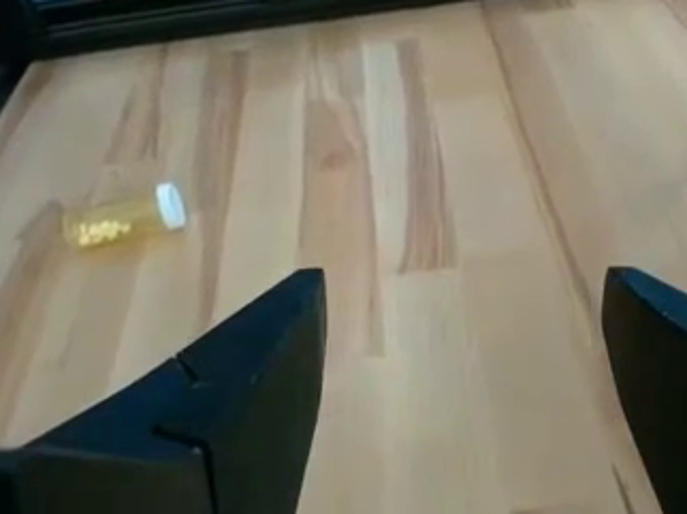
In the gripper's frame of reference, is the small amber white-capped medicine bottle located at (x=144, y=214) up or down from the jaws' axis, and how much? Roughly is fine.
down by 0.10 metres
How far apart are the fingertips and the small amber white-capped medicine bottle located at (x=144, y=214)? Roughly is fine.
0.33 metres
